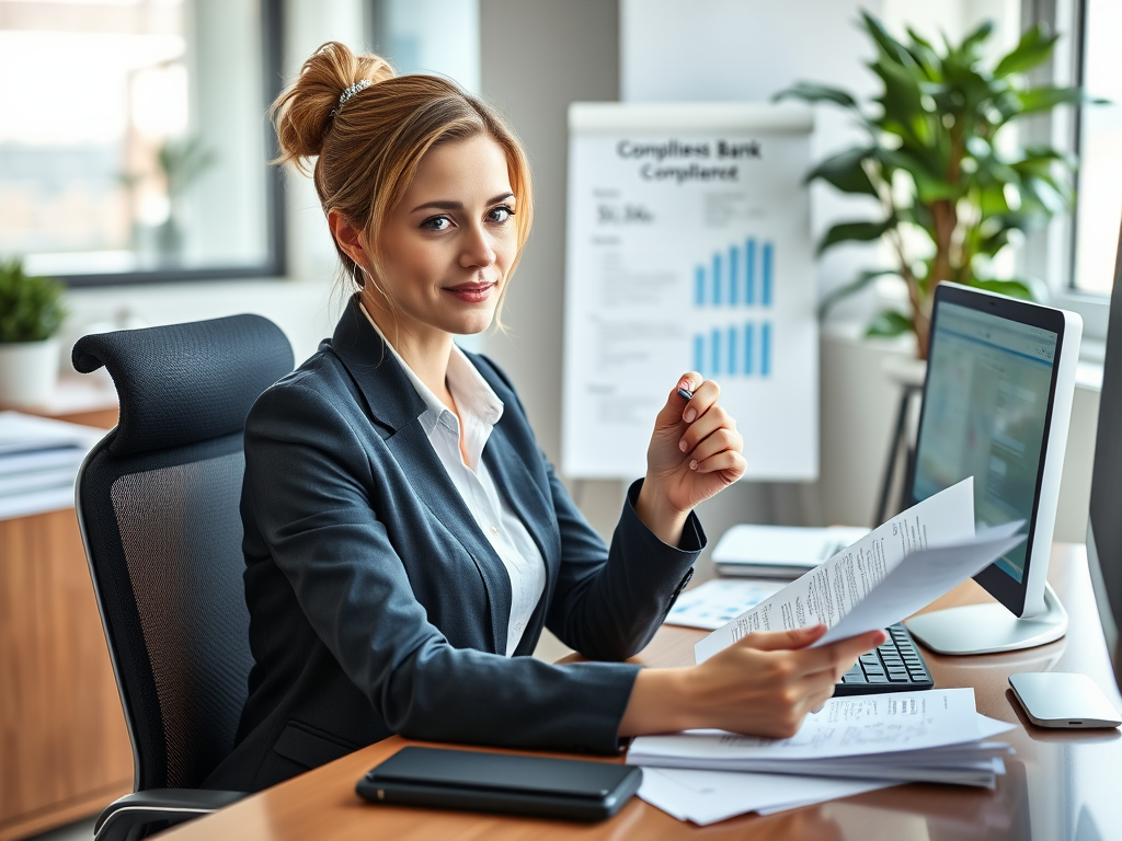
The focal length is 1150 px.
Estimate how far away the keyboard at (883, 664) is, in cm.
120.9
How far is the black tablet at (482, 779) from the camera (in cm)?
92.8
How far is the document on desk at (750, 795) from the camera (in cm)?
93.1
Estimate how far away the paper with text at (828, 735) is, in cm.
99.5
